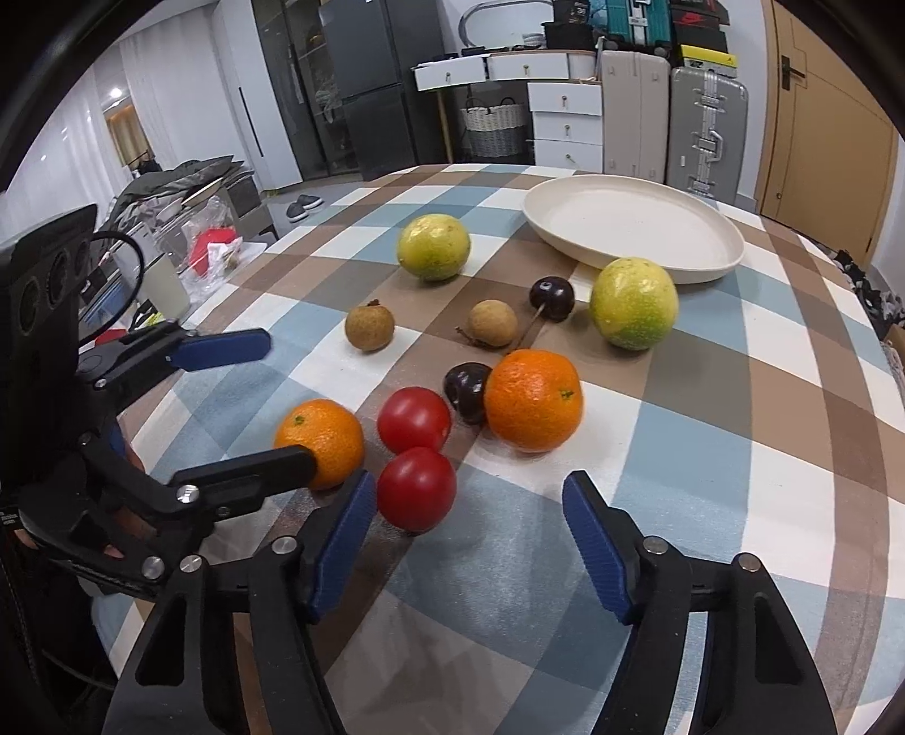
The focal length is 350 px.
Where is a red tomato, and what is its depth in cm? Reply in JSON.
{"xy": [416, 488], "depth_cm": 11.4}
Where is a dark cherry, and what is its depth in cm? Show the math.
Location: (463, 384)
Endpoints: (462, 419), (468, 362)
Apparent span = √((468 − 462)² + (419 − 362)²) = 57 px
Physical span ≈ 2.5 cm
Depth = focal length × physical span / apparent span = 350 × 2.5 / 57 = 15.4 cm
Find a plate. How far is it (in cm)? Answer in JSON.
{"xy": [595, 217], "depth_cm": 27.9}
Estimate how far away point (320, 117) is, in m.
1.749
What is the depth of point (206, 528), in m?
0.085
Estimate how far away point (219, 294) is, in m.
0.318
